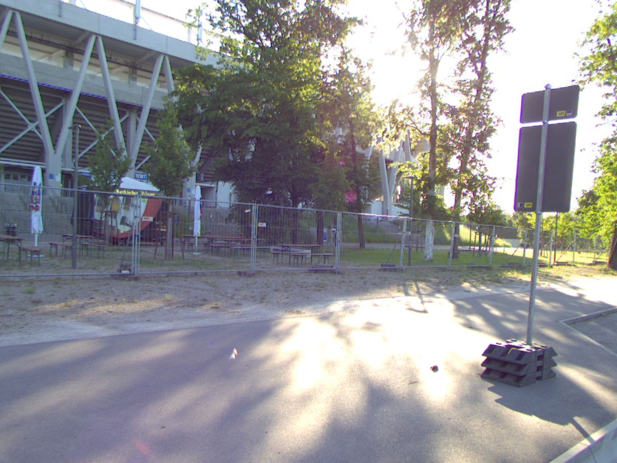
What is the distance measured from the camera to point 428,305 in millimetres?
10503

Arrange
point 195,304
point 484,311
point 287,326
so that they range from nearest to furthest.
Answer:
point 287,326, point 195,304, point 484,311

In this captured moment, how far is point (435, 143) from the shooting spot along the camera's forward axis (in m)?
27.5

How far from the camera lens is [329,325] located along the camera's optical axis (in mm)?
7605

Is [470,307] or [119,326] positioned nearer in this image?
[119,326]

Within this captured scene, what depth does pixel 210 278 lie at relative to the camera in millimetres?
12273

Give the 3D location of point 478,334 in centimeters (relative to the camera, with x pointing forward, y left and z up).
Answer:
(774, -253, -149)

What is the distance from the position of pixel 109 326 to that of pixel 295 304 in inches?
146

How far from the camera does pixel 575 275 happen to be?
856 inches

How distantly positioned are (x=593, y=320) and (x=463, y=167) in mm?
17930

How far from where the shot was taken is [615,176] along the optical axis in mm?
29698

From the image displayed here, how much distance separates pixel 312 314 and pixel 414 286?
18.9 feet

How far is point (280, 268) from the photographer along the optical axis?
16857 mm

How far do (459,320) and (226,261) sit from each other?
460 inches

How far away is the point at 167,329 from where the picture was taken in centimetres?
667

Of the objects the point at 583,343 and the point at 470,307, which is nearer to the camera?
the point at 583,343

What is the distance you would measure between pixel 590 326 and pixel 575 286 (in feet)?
23.6

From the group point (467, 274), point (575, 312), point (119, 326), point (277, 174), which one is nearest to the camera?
point (119, 326)

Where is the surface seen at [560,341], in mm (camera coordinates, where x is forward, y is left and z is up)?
(7734, -3720, -1575)

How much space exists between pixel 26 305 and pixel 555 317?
9.46 metres

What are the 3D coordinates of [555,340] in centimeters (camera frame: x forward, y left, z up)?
(785, -371, -158)

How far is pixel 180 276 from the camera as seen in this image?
12.7 m

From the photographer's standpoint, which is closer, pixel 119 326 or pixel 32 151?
pixel 119 326
